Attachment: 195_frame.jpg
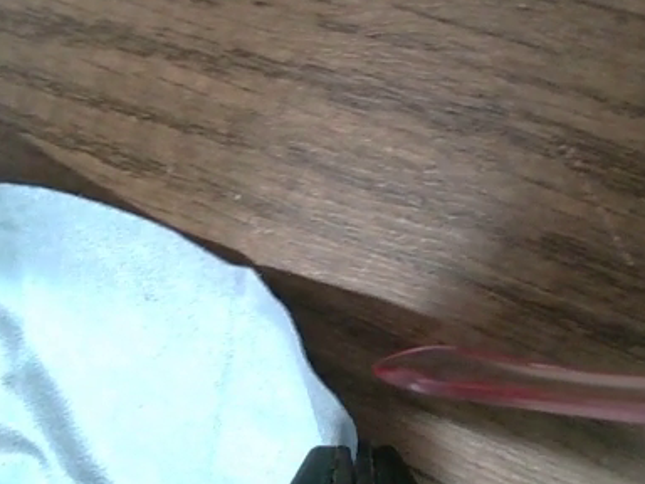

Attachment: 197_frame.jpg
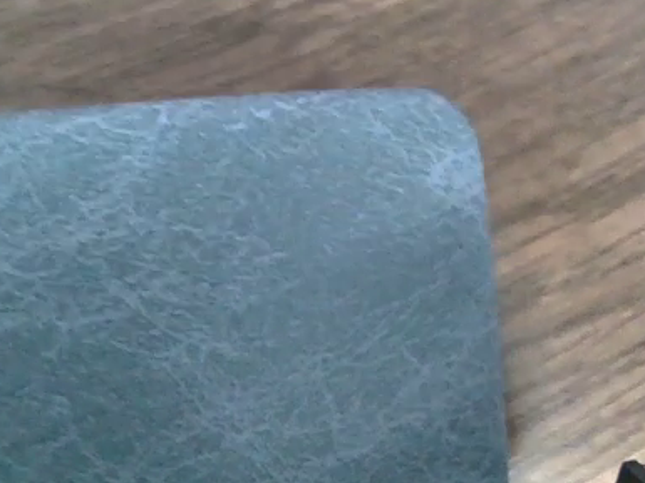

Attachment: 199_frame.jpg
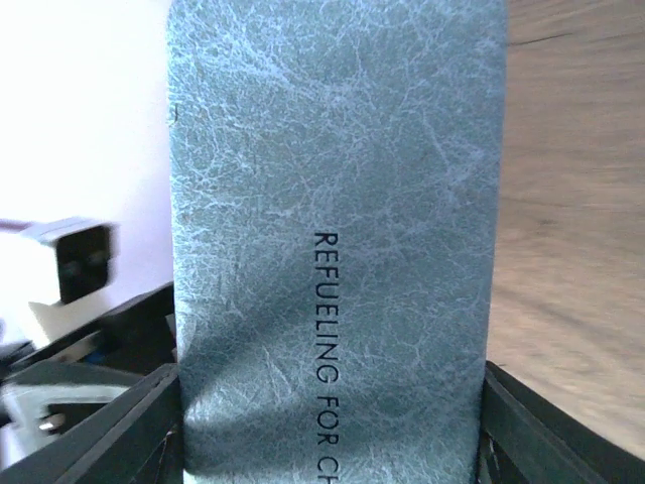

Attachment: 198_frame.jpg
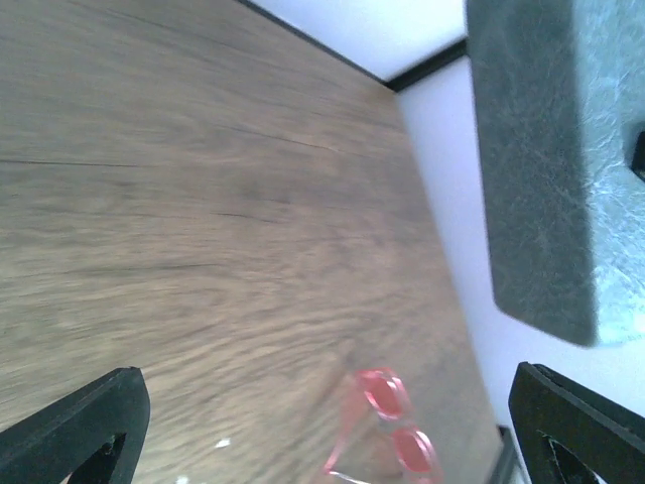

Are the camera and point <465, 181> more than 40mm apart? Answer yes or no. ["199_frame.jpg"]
yes
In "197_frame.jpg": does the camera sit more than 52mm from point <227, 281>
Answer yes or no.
yes
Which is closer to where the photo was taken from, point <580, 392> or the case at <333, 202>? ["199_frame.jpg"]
Between point <580, 392> and the case at <333, 202>, the one more in the foreground is the case at <333, 202>.
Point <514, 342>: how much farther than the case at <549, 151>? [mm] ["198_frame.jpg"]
From the camera, point <514, 342> is more distant than the case at <549, 151> by 603mm.
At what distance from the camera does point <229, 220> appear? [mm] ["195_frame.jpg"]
The scene depth at point <229, 220> is 113mm.
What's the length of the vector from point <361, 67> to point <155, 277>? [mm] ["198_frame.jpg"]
Point <361, 67> and point <155, 277> are 607mm apart.
